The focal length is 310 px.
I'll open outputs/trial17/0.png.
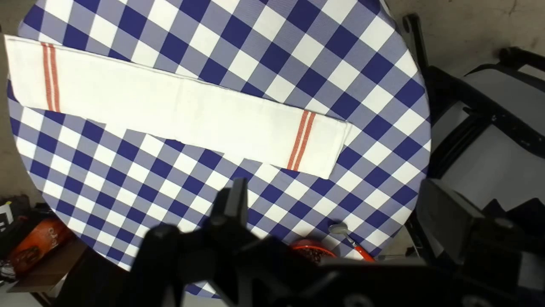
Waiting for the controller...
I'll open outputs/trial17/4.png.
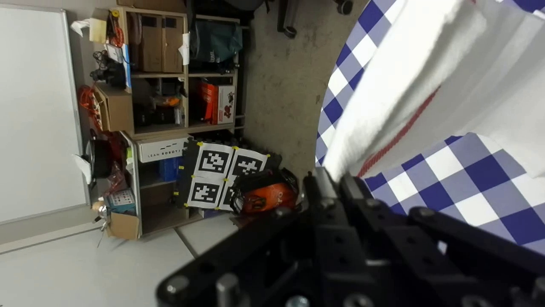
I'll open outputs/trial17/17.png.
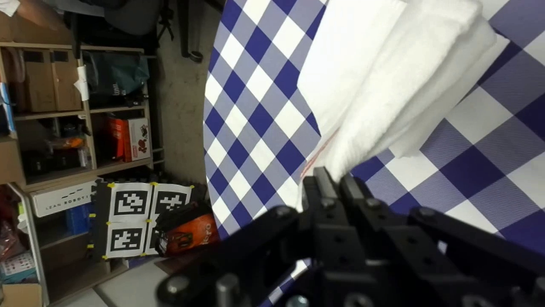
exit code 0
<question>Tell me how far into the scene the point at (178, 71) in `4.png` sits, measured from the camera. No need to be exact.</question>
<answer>Around 197 cm</answer>
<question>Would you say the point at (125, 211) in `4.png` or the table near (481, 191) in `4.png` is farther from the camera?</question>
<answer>The point at (125, 211) in `4.png`</answer>
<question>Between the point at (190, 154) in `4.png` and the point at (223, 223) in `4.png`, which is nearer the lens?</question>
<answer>The point at (190, 154) in `4.png`</answer>
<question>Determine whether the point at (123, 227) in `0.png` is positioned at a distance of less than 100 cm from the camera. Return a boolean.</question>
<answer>True</answer>
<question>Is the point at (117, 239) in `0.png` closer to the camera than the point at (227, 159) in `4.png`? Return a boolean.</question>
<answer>True</answer>
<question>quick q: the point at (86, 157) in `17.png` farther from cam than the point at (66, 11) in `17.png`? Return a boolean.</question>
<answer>True</answer>
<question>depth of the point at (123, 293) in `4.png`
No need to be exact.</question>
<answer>Around 169 cm</answer>
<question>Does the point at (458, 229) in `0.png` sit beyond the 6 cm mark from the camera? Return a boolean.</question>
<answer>True</answer>
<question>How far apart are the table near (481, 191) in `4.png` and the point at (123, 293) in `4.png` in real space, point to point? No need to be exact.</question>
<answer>Around 179 cm</answer>
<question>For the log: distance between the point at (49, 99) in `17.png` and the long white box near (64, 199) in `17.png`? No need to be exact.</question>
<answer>Around 53 cm</answer>
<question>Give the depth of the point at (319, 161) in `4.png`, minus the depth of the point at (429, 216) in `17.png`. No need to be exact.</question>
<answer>61 cm</answer>
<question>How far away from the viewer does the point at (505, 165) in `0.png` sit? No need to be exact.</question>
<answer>Around 63 cm</answer>
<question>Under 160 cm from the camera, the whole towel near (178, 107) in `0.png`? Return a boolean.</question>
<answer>True</answer>
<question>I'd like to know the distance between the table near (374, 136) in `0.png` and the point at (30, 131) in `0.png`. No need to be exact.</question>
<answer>Around 74 cm</answer>
